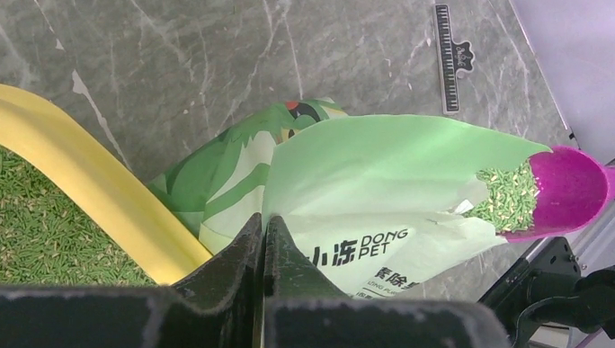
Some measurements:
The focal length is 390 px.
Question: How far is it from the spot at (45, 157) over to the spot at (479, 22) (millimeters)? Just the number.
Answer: 580

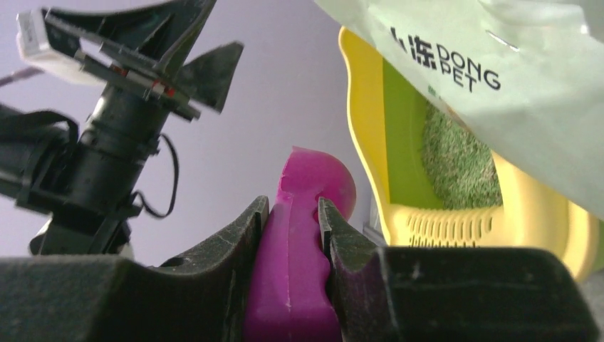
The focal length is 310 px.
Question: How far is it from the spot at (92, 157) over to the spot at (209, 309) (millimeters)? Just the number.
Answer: 264

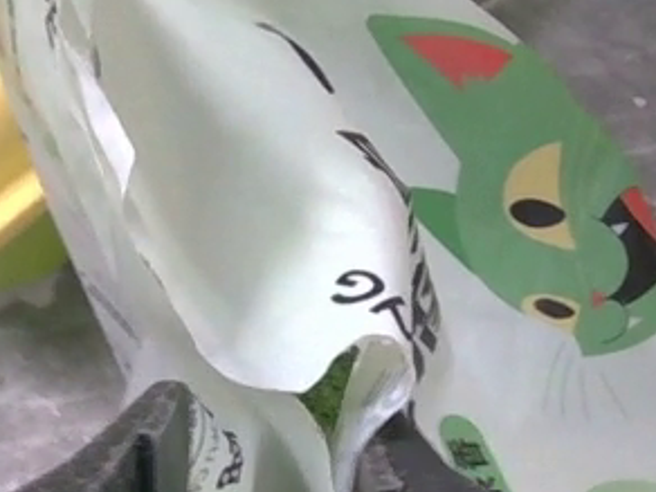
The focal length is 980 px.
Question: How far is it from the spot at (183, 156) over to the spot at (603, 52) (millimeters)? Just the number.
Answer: 268

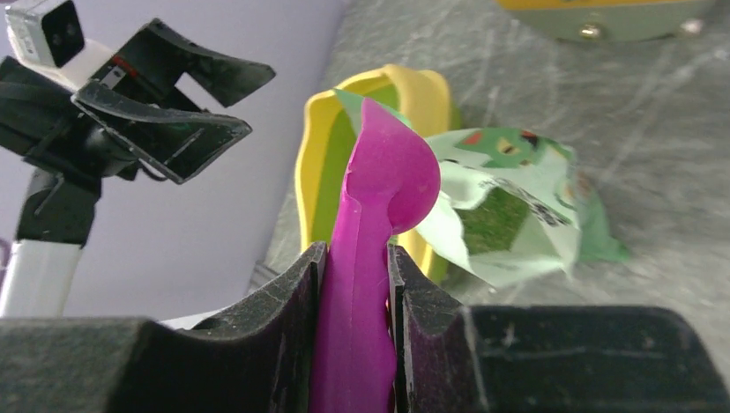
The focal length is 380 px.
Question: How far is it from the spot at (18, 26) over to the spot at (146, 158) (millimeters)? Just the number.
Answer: 118

